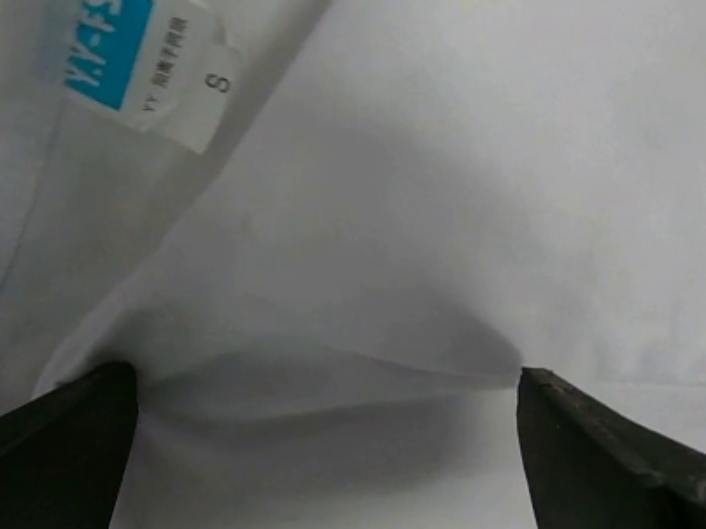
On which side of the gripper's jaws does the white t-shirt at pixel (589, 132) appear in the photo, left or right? right
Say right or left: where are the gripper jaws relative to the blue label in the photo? right
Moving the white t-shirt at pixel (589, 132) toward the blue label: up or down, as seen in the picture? up
